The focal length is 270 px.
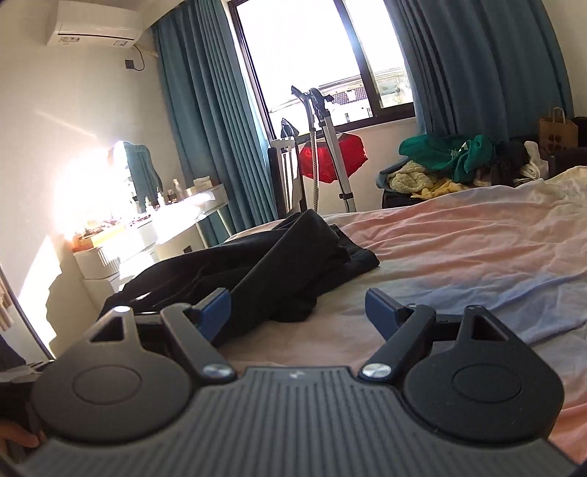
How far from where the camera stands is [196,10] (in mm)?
1653

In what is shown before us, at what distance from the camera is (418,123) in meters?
1.547

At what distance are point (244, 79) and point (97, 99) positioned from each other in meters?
1.123

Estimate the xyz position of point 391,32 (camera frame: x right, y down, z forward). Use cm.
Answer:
(65.1, -138.3, 148.1)

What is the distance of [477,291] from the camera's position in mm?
353

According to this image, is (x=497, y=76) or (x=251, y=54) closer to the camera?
(x=497, y=76)

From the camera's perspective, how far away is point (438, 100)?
4.699 ft

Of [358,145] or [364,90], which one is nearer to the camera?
[358,145]

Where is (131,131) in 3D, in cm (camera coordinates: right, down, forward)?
(-126.6, -73.6, 169.6)

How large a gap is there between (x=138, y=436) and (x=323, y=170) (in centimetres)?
155.1

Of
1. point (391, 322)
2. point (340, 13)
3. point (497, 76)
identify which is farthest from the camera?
point (340, 13)

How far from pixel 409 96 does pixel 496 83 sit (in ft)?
2.129

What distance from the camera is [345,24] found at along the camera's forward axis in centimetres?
157.1

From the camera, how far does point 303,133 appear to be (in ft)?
6.773

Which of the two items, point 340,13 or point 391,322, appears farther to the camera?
point 340,13

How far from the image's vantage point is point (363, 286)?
0.476 meters

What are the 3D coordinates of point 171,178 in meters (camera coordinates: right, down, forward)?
(-1.044, -0.407, 2.049)

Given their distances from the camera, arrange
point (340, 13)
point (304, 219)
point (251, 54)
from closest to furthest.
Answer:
point (304, 219) → point (340, 13) → point (251, 54)

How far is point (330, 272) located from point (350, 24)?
192.9cm

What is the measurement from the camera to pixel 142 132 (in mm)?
1801

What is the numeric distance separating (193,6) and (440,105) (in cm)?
213.8

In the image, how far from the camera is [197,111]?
79.23 inches

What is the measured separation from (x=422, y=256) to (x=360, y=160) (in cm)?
107.7
